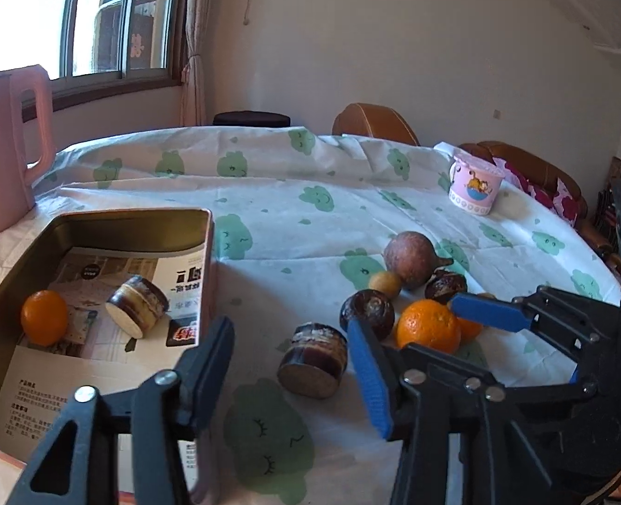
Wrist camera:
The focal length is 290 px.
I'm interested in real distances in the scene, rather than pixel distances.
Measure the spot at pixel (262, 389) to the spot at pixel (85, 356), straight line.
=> 4.5 in
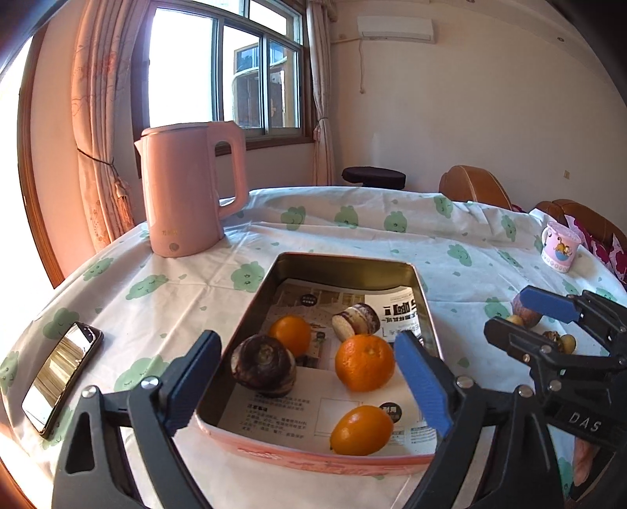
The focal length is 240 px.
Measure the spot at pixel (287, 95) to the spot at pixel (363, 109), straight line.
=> 32.0 in
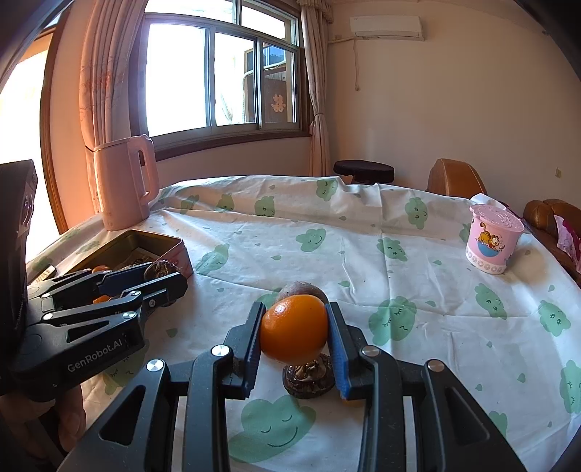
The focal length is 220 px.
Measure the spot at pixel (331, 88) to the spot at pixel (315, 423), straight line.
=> 108.7 in
